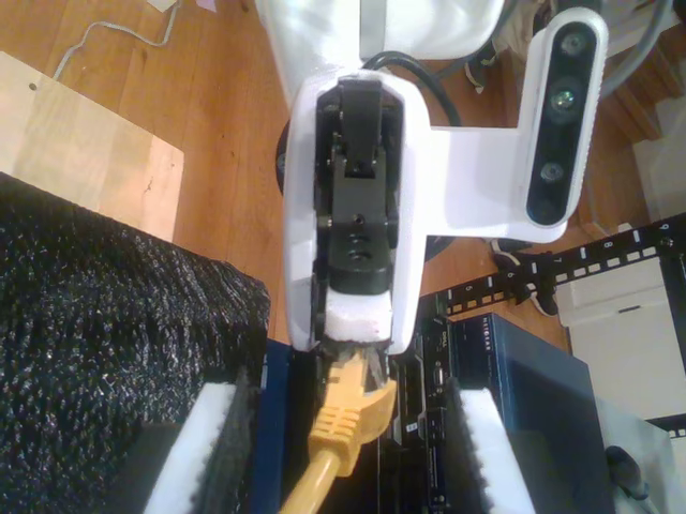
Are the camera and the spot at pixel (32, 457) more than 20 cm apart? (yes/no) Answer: Yes.
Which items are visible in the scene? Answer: The view includes white robotic equipment with a sensor bar, a yellow-orange connector and cable, a textured black surface, a dark blue box, black rack rails, a pale board and a wooden floor.
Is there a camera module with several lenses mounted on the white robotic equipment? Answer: Yes, there is.
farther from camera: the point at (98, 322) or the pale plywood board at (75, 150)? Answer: The pale plywood board sits farther back.
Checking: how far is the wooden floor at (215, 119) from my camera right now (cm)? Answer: 206.6 cm.
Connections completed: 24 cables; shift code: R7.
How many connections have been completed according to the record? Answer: 24 cables.
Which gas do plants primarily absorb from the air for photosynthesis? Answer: Carbon dioxide.
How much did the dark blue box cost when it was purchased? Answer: The purchase price cannot be determined from the photo.
